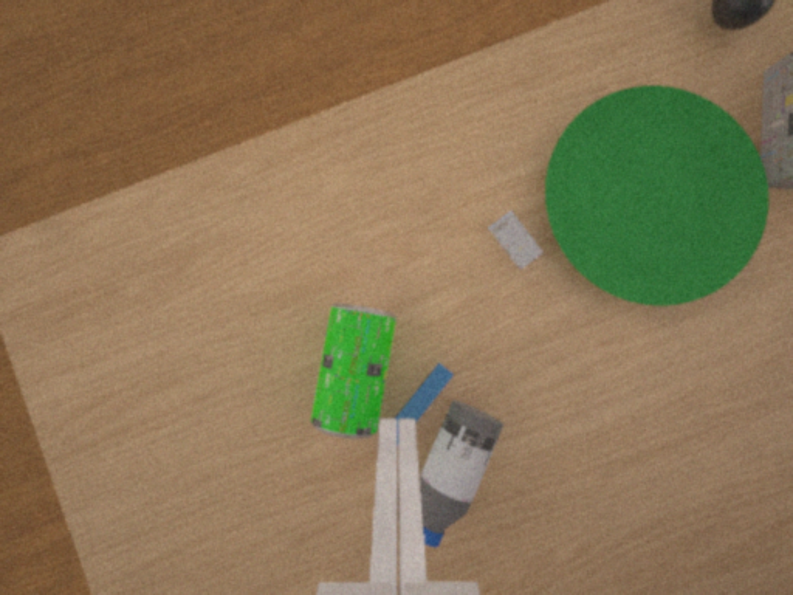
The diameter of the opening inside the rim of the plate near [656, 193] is 23.5 centimetres.
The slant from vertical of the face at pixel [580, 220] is 89°.
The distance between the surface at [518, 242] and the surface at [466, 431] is 20.3 centimetres.
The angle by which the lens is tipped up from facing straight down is 3°.
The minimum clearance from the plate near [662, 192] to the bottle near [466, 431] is 17.2 centimetres.
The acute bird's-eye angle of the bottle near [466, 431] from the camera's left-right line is 66°.
